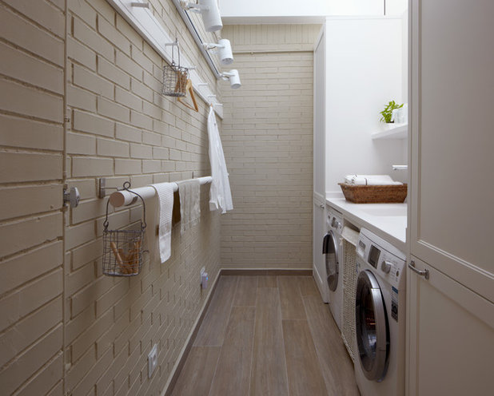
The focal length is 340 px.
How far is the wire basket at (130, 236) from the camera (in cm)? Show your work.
Edge pixels: (126, 181), (123, 276)
True size ≈ 30.1 cm
Size in the image = √((126 − 123)² + (276 − 181)²) = 95 px
Distance = focal length × true size ÷ size in the image = 340 × 30.1 ÷ 95 = 107.7 cm
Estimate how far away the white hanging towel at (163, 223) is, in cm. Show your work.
Edge pixels: (160, 183), (168, 259)
True size ≈ 28.4 cm
Size in the image = √((168 − 160)² + (259 − 183)²) = 76 px
Distance = focal length × true size ÷ size in the image = 340 × 28.4 ÷ 76 = 127.1 cm
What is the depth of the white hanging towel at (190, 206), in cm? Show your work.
Edge pixels: (188, 179), (191, 228)
True size ≈ 24.9 cm
Size in the image = √((191 − 188)² + (228 − 179)²) = 49 px
Distance = focal length × true size ÷ size in the image = 340 × 24.9 ÷ 49 = 172.8 cm
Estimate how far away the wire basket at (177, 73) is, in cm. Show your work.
Edge pixels: (176, 41), (174, 97)
True size ≈ 26.9 cm
Size in the image = √((176 − 174)² + (97 − 41)²) = 56 px
Distance = focal length × true size ÷ size in the image = 340 × 26.9 ÷ 56 = 163.3 cm
